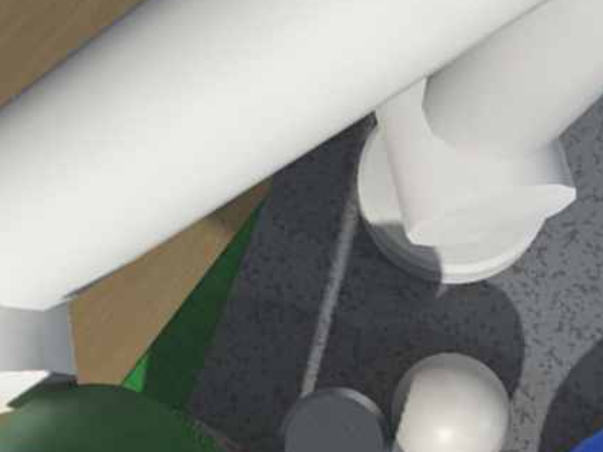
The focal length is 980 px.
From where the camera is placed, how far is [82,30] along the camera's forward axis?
171.2 centimetres

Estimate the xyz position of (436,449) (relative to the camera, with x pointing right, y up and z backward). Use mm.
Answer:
(72, -118, -521)

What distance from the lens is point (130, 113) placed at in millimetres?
288

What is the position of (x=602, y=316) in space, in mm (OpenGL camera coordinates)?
(183, -55, -591)

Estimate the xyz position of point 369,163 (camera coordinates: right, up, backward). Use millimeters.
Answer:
(41, 38, -591)

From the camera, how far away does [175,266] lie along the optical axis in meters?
1.58

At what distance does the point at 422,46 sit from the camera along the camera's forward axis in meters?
0.27

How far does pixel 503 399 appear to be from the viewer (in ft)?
1.75

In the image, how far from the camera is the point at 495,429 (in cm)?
52.3

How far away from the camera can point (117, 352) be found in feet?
5.10

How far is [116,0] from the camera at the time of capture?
1724mm

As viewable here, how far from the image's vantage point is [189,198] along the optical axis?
305 millimetres

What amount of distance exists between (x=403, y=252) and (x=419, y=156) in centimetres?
10.9
